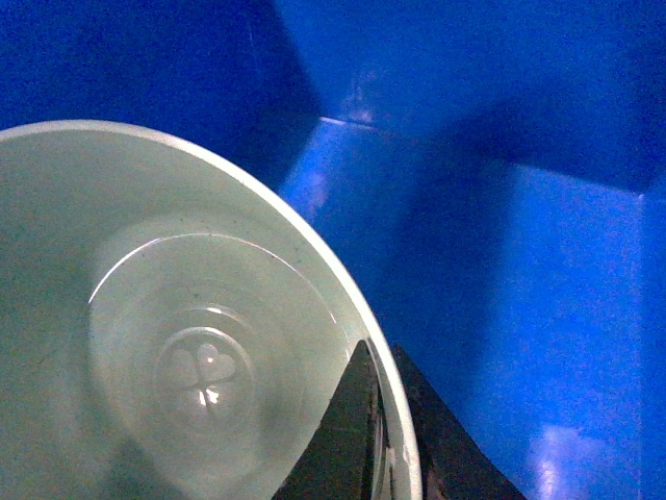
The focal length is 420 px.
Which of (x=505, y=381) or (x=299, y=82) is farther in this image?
(x=299, y=82)

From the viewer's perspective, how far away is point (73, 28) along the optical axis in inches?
7.60

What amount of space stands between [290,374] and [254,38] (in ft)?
0.97

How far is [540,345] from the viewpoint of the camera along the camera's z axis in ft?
0.84

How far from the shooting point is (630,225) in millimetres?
294

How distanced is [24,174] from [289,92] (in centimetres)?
29.8

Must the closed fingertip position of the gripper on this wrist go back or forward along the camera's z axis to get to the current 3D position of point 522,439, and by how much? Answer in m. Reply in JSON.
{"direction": "forward", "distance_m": 0.129}

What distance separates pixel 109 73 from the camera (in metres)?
0.22

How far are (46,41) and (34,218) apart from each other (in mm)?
138

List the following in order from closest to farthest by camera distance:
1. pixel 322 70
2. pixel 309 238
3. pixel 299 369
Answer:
pixel 309 238 → pixel 299 369 → pixel 322 70

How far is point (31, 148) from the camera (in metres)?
0.08

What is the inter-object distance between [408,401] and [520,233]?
25.1 cm

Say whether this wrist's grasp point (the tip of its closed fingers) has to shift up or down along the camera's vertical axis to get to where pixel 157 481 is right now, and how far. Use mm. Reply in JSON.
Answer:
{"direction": "down", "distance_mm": 38}

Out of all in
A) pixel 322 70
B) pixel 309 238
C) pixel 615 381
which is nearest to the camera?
pixel 309 238

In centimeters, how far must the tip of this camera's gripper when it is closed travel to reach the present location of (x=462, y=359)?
17.0

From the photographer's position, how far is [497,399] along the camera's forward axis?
0.791 feet

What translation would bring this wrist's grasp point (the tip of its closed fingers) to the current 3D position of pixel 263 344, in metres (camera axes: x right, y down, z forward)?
(-0.030, 0.000, 0.013)

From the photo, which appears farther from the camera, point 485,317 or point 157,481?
point 485,317

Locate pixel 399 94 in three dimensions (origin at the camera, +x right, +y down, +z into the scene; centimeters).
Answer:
(4.4, -12.6, 31.7)

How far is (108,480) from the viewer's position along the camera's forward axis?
0.367 feet

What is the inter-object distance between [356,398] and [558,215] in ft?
0.92

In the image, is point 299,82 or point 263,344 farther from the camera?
point 299,82

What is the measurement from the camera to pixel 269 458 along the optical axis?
0.361 feet

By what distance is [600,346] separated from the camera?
253 mm

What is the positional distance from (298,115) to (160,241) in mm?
279

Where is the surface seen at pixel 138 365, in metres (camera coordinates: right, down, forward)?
(-0.058, 0.030, 0.119)

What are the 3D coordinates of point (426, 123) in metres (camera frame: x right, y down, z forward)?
(0.068, -0.108, 0.329)
